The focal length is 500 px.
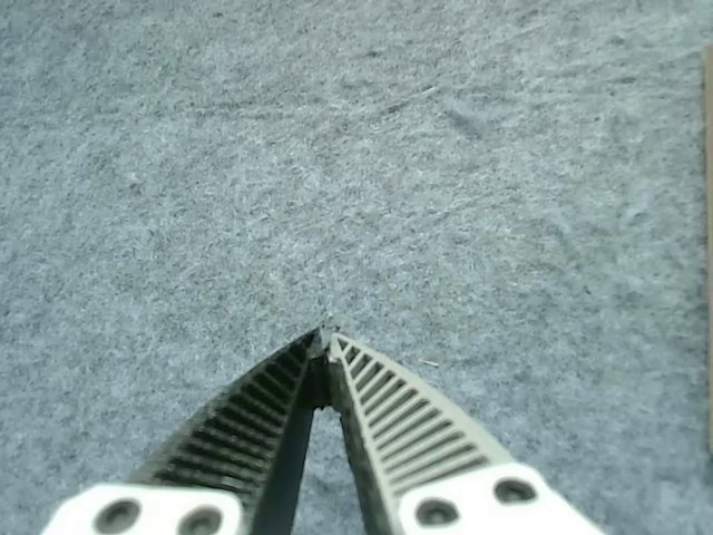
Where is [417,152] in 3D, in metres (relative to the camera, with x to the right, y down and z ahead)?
(0.021, -0.040, 0.175)

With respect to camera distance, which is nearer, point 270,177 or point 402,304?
point 402,304

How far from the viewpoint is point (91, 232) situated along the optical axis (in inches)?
8.14

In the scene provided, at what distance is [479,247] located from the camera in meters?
0.159

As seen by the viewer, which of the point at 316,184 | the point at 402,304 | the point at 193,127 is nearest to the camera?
the point at 402,304

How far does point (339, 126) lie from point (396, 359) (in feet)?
0.292

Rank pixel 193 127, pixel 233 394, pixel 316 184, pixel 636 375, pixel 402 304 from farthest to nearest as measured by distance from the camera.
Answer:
pixel 193 127, pixel 316 184, pixel 402 304, pixel 636 375, pixel 233 394

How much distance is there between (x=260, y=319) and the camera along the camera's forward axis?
0.174 metres

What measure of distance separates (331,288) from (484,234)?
53 millimetres

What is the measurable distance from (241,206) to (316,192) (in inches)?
1.20

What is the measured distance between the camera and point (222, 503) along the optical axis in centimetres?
7.3

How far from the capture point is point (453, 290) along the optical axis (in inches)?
6.19

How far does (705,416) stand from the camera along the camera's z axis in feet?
0.425

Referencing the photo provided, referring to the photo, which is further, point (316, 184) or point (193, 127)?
point (193, 127)

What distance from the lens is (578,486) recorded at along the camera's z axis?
13.3cm

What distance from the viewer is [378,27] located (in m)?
0.196

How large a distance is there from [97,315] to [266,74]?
0.116 meters

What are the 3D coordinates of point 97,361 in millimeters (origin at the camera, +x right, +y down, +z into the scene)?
(-96, 35, 187)

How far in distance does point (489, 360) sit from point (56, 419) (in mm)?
155

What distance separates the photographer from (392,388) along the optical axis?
4.10 inches

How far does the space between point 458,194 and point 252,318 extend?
0.082 metres

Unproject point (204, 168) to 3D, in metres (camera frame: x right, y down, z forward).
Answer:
(-0.060, -0.039, 0.200)

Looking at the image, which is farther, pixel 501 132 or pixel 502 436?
pixel 501 132
